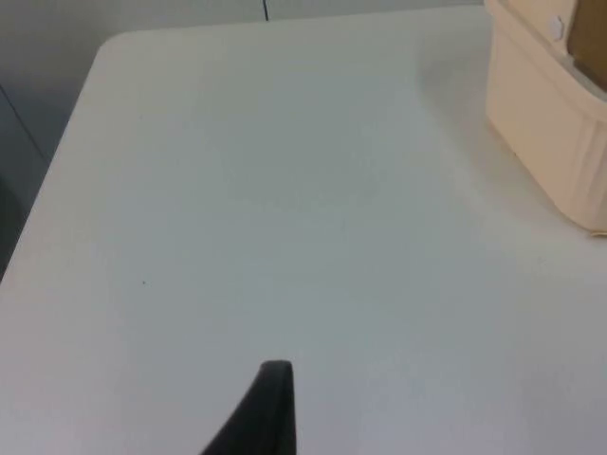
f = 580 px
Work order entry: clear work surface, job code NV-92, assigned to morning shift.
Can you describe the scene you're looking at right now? I'm looking at a mostly empty, pale table top with a grey area beyond its far edge. A peach-coloured container with a brownish inside is partly in view at the upper right. The dark tip of what looks like my gripper pokes in at the bottom.
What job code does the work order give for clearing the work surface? The job code is NV-92.
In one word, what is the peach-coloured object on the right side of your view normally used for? Storage
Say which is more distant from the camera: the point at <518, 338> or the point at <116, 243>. I think the point at <116, 243>.
